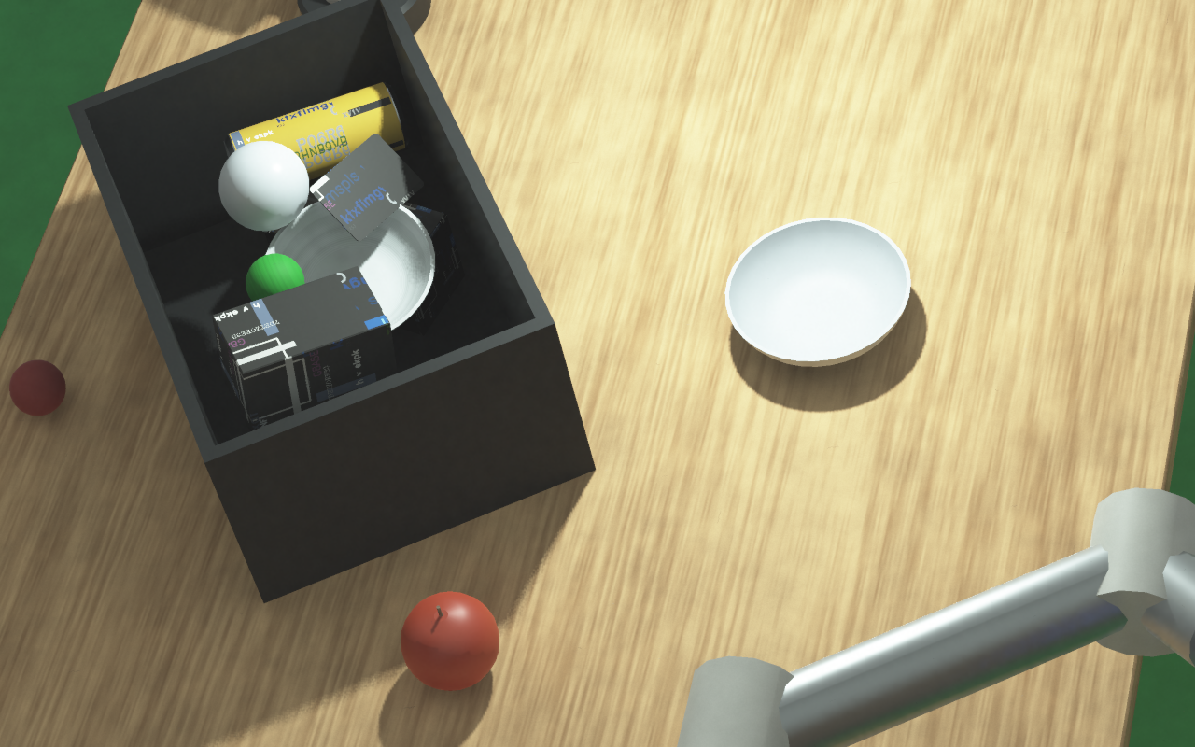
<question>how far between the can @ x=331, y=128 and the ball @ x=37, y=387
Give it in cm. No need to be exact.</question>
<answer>approximately 30 centimeters</answer>
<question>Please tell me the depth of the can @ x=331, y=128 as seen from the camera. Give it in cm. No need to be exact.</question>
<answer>approximately 262 centimeters</answer>
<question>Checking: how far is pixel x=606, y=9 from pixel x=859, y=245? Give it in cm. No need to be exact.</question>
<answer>approximately 36 centimeters</answer>
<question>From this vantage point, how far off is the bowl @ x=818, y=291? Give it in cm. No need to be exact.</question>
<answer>approximately 259 centimeters</answer>
